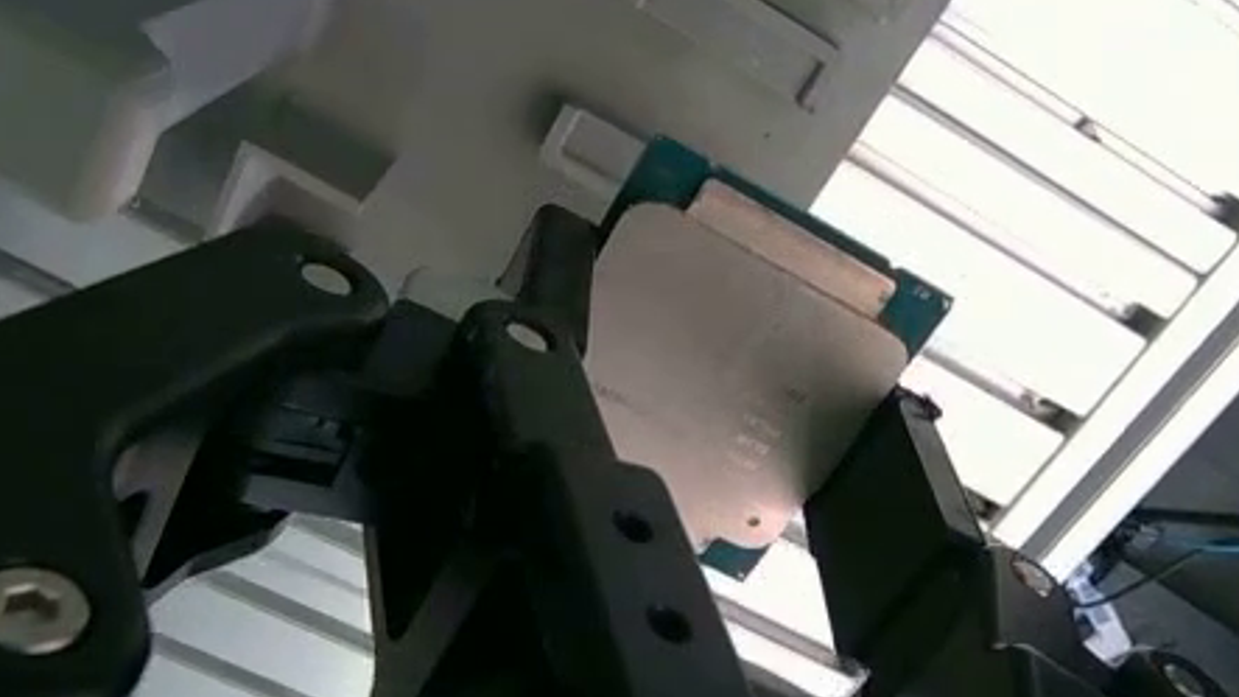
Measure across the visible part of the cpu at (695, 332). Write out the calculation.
Actual size ~ 4.2 cm
Edge pixels: (597, 260), (848, 444)
Size in pixels = sqrt((848 - 597)**2 + (444 - 260)**2) = 311 px
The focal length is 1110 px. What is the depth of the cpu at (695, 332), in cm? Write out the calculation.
Distance = focal length * actual size / size in pixels = 1110 * 4.2 / 311 = 15.0 cm
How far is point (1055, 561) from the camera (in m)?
0.378
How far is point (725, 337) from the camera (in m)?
0.140
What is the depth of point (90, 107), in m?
0.167
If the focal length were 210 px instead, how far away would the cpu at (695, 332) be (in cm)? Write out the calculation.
Distance = focal length * actual size / size in pixels = 210 * 4.2 / 311 = 2.8 cm
